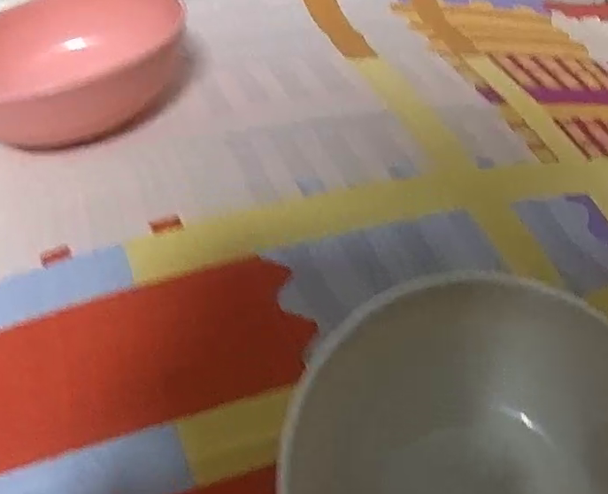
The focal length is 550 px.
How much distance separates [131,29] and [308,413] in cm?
25.7

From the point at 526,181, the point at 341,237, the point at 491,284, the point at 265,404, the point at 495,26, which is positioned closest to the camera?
the point at 491,284

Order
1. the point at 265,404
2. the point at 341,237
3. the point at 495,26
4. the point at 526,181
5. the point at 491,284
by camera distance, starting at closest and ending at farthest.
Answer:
the point at 491,284 < the point at 265,404 < the point at 341,237 < the point at 526,181 < the point at 495,26

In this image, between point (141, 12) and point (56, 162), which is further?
point (141, 12)

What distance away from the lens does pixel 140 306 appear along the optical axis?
0.204 m

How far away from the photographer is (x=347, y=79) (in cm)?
32.1

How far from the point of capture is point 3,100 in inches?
8.12

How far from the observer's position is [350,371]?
0.146 metres

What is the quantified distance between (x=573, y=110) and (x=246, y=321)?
28.3 cm

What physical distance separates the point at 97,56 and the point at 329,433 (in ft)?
0.850

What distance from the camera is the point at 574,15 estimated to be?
1.524 ft

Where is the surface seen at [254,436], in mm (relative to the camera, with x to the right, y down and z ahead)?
(-17, 63, 174)

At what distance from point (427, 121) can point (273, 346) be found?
172 millimetres

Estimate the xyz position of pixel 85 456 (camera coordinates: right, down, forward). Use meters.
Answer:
(-0.075, 0.068, 0.163)

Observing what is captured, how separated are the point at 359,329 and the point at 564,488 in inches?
4.04

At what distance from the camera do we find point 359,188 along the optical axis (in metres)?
0.258

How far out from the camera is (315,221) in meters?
0.241

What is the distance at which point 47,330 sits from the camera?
0.636ft

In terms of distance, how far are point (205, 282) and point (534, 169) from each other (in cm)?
19.4

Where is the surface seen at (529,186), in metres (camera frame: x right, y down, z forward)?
(0.121, -0.038, 0.278)

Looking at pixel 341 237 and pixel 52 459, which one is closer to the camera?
pixel 52 459

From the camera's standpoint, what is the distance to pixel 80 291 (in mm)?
207

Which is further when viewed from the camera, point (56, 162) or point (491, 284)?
point (56, 162)
